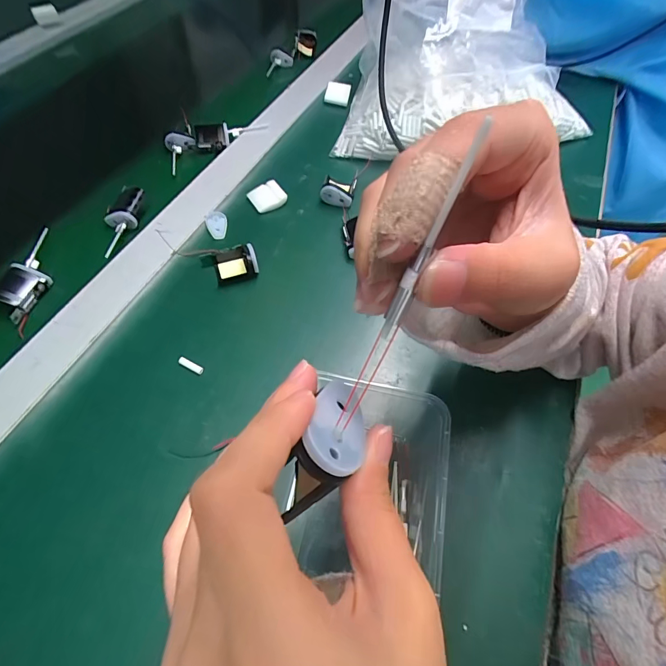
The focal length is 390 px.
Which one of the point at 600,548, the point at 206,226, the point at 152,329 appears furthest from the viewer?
the point at 206,226

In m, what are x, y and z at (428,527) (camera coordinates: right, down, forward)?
(0.064, 0.131, 0.260)

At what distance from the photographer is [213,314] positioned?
0.36 metres

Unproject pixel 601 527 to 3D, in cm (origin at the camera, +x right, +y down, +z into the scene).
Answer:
(16.0, 11.6, 22.9)

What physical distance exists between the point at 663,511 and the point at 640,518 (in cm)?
1.3

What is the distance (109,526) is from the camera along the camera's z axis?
271 mm

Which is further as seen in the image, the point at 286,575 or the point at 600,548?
the point at 600,548

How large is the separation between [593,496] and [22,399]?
0.42m

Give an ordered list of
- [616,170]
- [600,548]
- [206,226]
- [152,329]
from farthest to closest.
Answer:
[616,170] → [206,226] → [152,329] → [600,548]

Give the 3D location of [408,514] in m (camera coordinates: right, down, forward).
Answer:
(0.052, 0.125, 0.264)

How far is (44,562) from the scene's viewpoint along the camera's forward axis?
257mm

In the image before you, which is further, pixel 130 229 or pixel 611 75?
pixel 611 75

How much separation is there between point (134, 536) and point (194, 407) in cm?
9.6

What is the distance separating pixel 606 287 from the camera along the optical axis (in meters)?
0.26

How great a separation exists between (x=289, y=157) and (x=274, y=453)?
0.45m

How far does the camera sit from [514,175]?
12.4 centimetres

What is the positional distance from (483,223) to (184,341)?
0.28 meters

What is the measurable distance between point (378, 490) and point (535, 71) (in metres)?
0.57

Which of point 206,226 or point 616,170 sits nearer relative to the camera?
point 206,226

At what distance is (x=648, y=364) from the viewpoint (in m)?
0.24

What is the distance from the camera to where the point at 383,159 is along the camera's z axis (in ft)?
1.56

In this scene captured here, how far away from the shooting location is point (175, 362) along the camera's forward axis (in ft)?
1.08

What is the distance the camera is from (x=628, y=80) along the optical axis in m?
0.60
